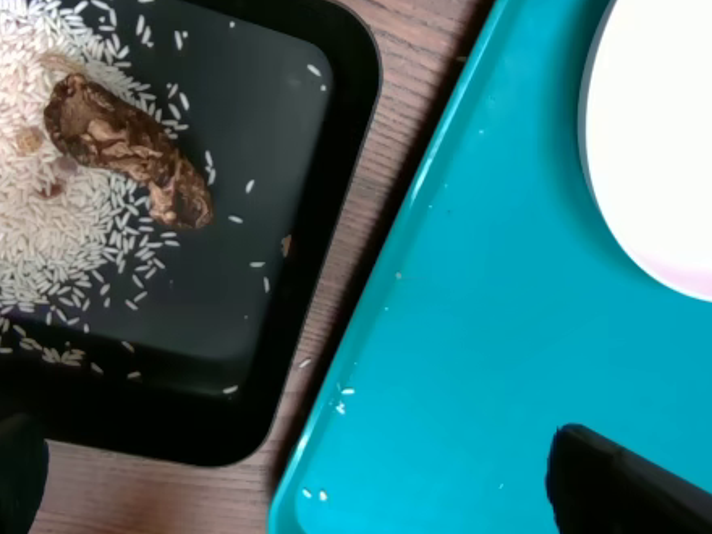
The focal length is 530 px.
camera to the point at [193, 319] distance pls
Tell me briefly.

Close to 23.3 centimeters.

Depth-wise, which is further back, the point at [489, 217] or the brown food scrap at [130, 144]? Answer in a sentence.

I'd go with the point at [489, 217].

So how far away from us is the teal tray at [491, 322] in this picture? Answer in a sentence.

It's roughly 26.3 centimeters from the lens.

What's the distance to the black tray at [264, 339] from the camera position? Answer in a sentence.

It's 24.0 centimeters away.

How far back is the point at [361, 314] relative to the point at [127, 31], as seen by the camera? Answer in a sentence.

The gap is 4.9 centimeters.

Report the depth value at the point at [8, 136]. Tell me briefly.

Approximately 18.9 centimeters.

